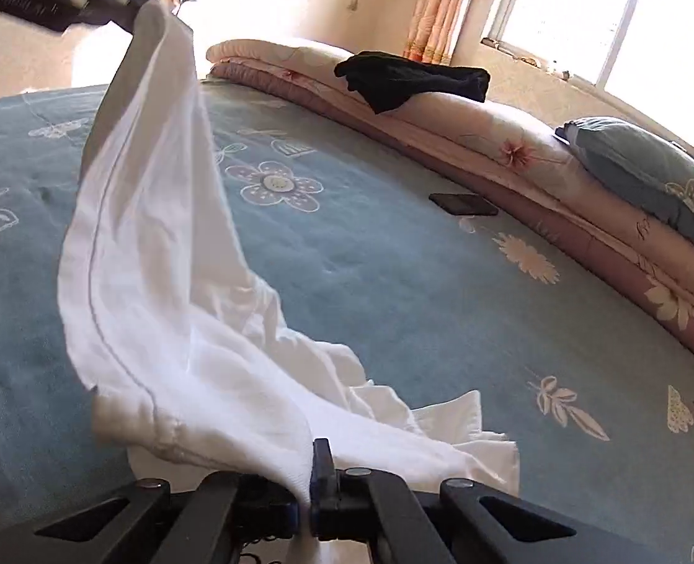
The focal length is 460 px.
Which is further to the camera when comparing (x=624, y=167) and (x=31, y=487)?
(x=624, y=167)

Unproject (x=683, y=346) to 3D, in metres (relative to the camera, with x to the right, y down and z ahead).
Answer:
(0.757, 0.112, 0.824)

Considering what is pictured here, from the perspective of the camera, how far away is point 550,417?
480 mm

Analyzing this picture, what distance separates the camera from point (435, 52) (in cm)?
242.8

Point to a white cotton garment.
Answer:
(146,265)

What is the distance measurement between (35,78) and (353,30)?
186.7 centimetres

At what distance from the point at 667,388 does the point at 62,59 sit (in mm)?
2044

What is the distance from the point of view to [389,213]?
2.588 ft

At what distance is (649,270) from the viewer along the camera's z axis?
0.87 m

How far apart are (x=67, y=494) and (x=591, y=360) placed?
67.0 centimetres

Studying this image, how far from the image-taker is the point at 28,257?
437mm

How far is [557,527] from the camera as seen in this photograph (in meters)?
0.07

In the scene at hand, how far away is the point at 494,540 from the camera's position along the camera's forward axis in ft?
0.21

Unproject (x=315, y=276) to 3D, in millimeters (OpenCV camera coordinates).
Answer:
(-38, -7, 562)

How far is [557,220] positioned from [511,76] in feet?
5.93

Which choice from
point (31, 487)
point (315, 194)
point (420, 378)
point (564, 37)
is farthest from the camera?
point (564, 37)

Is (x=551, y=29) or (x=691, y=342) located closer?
(x=691, y=342)

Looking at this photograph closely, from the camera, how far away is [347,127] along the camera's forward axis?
1200 mm
